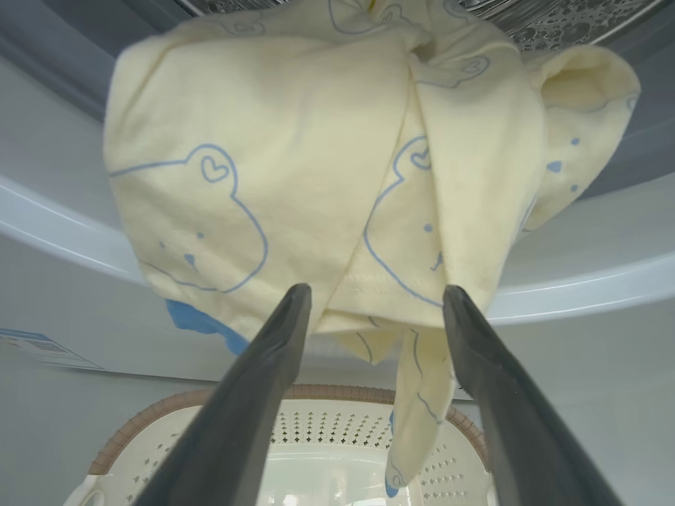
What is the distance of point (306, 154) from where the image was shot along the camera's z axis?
0.126 metres

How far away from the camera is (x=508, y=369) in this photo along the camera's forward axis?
0.216 ft

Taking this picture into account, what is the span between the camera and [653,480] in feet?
1.237

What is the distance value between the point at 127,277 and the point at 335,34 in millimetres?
166

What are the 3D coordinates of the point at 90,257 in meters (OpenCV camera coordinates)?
(-0.125, 0.002, 0.188)

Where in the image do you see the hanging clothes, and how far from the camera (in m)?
(321, 183), 0.128 m

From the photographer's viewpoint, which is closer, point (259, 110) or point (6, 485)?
point (259, 110)

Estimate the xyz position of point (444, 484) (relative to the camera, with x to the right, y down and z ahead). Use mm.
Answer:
(96, 210, 306)

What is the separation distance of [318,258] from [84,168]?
11.2cm

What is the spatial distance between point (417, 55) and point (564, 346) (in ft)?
0.714

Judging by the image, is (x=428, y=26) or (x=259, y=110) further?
(x=428, y=26)

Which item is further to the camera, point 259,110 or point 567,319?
point 567,319

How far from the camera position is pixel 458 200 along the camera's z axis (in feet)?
0.411

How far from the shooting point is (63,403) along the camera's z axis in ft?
1.302

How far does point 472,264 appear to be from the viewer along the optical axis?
12.6 centimetres

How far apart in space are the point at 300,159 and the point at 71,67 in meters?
0.079

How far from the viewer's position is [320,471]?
0.356m

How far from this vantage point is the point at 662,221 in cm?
14.3
